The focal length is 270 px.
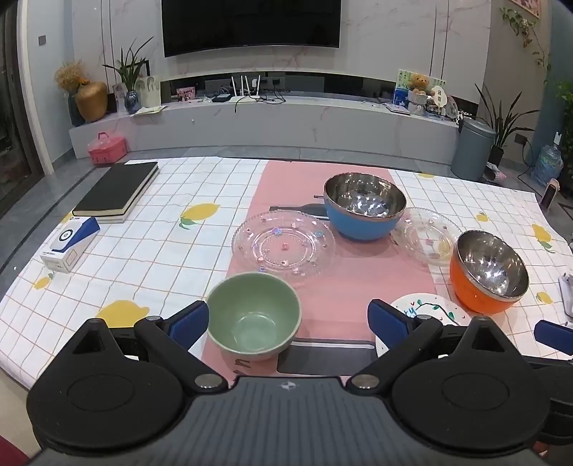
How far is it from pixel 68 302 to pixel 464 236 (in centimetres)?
57.5

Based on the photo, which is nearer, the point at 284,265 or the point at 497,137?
the point at 284,265

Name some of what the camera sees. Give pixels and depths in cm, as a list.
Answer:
- green bowl [254,315]: 28.8 cm
- blue-white box [69,246]: 33.3 cm
- worktop [143,251]: 37.4 cm

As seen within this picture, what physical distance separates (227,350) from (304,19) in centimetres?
176.4

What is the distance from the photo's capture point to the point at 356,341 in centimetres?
27.5

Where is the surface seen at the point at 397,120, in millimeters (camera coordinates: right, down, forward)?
(697, -758, 1471)

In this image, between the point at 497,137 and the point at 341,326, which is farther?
the point at 497,137

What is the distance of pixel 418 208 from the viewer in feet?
1.472

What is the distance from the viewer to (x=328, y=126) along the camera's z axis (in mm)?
1553

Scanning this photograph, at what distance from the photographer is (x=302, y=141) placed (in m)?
1.630

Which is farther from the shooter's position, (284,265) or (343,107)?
(343,107)

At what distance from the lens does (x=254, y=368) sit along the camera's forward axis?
0.250m

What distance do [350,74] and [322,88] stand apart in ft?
0.722

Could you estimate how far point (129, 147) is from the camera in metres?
1.704

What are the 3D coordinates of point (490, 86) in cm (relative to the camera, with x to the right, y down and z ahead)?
(152.7, -115.6, 131.8)

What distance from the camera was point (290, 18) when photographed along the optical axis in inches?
48.09

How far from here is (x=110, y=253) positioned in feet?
1.209

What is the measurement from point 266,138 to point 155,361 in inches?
67.27
